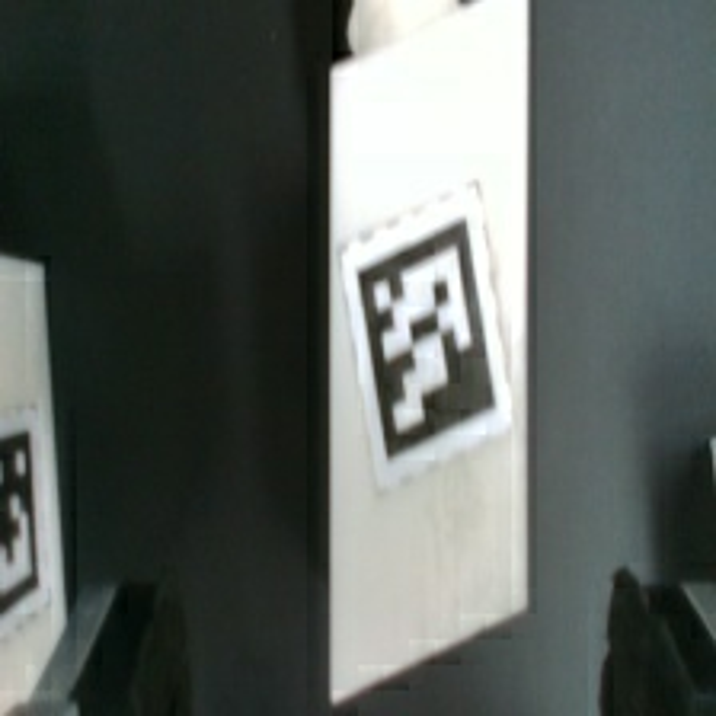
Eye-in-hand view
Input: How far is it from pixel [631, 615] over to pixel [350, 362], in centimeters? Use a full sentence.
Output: Going straight from pixel [631, 615] to pixel [350, 362] covers 4.9 centimeters.
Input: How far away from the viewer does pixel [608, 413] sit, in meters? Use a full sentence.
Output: Seen from the camera, pixel [608, 413] lies at a depth of 0.125 meters.
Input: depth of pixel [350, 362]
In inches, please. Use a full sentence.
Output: The camera is separated from pixel [350, 362] by 3.5 inches.
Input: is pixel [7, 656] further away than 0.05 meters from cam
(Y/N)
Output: Y.
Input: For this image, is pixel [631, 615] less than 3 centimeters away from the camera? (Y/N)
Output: N.
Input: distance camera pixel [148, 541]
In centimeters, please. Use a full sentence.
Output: Pixel [148, 541] has a depth from the camera of 12.2 centimeters.
